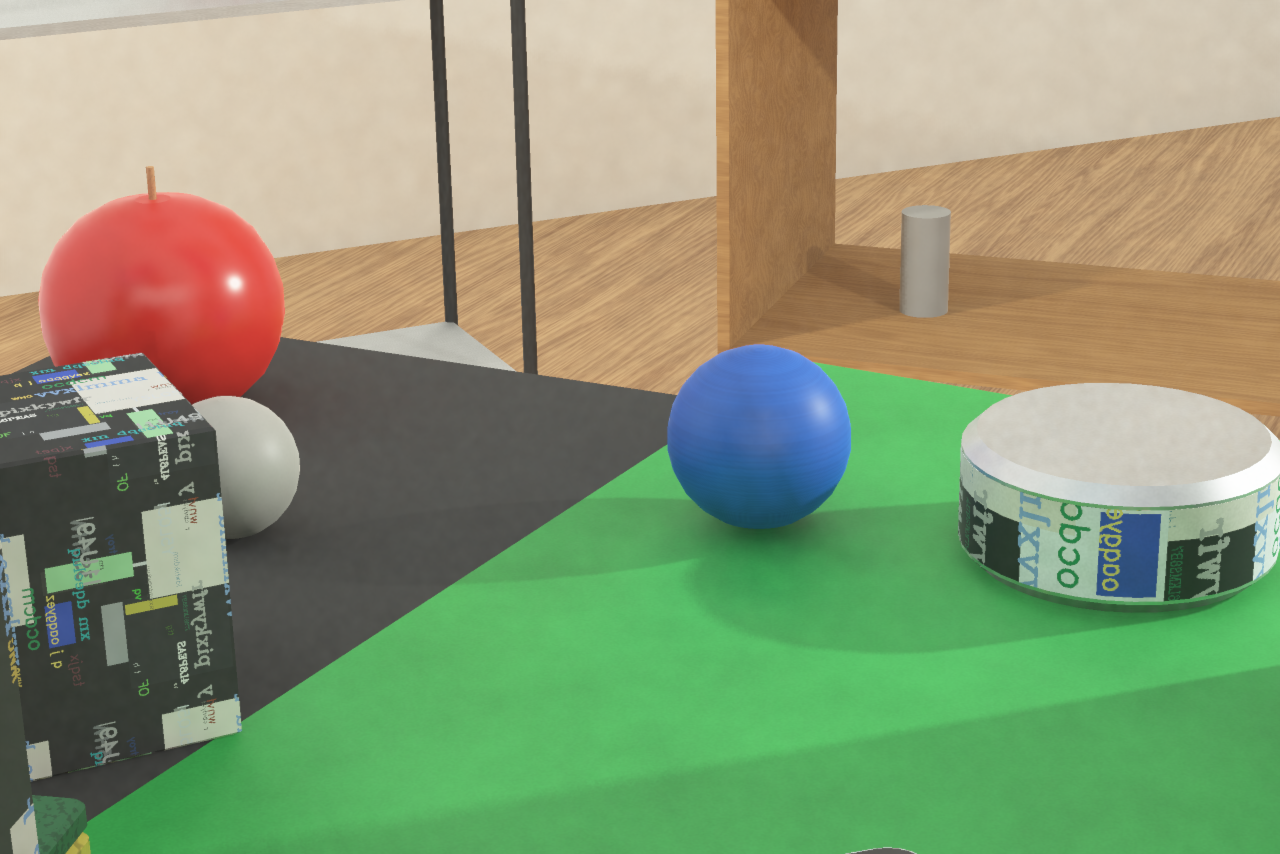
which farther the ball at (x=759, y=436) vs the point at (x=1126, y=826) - The ball at (x=759, y=436)
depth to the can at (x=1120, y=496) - 0.59 meters
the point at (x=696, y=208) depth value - 3.27 meters
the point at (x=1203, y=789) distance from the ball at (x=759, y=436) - 0.16 meters
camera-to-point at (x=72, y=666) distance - 0.52 meters
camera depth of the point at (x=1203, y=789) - 0.52 meters
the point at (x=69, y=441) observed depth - 0.52 meters
